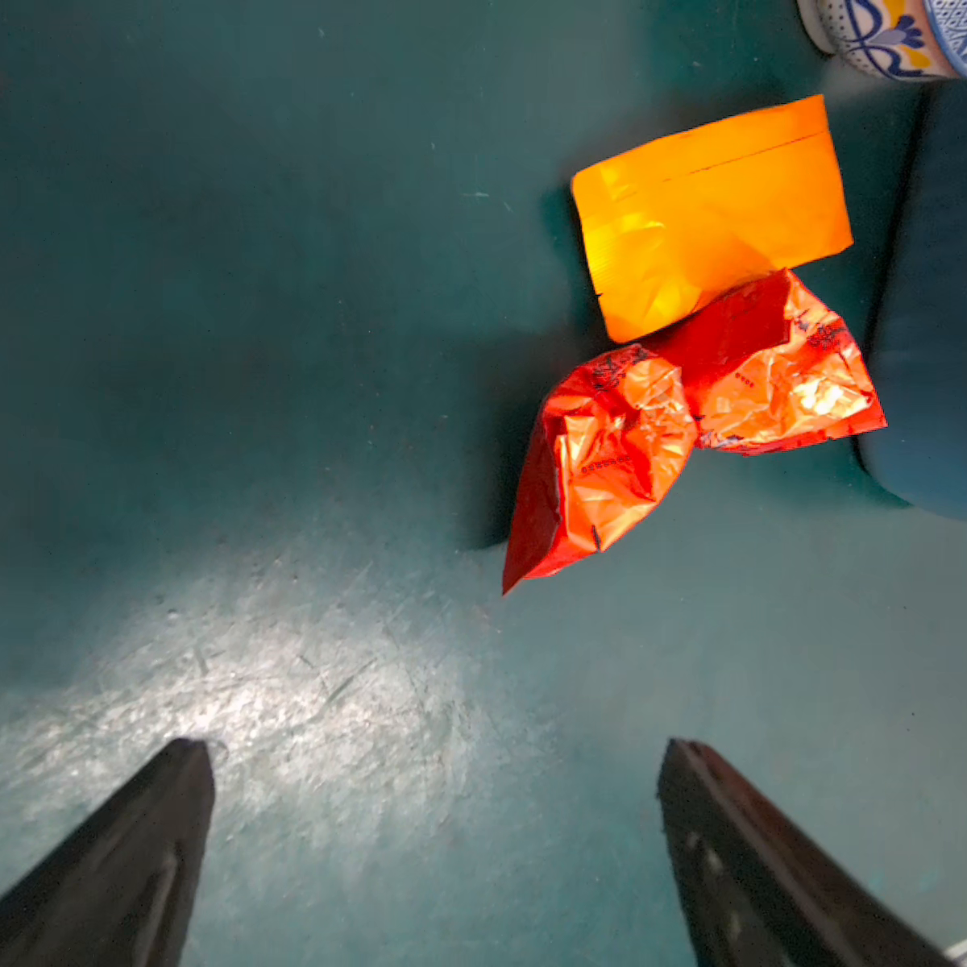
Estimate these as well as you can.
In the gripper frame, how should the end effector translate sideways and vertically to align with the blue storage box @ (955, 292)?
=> right by 22.9 cm, up by 4.6 cm
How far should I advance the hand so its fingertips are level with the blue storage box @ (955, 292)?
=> 18.7 cm
